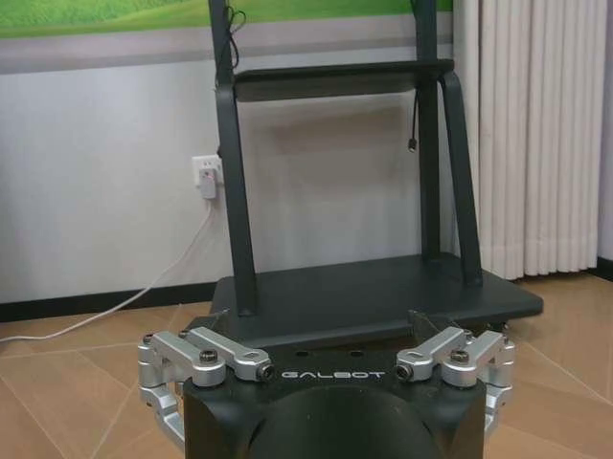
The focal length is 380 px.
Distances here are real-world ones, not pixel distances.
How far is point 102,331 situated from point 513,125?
121.3 cm

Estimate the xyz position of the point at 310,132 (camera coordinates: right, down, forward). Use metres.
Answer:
(0.023, -0.287, 1.075)

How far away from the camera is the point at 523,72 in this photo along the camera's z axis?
952 mm

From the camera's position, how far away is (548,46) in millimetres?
942

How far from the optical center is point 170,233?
109.8 cm

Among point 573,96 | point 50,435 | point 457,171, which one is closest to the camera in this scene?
point 50,435

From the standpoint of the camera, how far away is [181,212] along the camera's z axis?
108.9 centimetres

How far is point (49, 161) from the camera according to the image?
1030 millimetres

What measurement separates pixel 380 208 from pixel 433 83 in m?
0.374

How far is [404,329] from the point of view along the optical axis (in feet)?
2.362

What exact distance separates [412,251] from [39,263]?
1.116 m

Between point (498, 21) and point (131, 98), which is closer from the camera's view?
point (498, 21)

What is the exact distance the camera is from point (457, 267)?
991mm

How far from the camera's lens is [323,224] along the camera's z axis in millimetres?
1131

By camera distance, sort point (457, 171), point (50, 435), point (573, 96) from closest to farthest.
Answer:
point (50, 435) < point (457, 171) < point (573, 96)

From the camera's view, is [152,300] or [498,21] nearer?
[498,21]

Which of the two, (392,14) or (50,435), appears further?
(392,14)

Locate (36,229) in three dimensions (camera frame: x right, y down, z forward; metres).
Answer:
(-0.762, -0.007, 1.064)

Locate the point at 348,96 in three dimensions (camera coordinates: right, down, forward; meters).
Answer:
(0.123, -0.371, 1.015)

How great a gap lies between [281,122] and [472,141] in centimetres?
51.8

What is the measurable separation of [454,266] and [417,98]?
18.14 inches

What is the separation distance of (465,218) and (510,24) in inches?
20.13

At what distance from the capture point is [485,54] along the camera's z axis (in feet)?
3.067
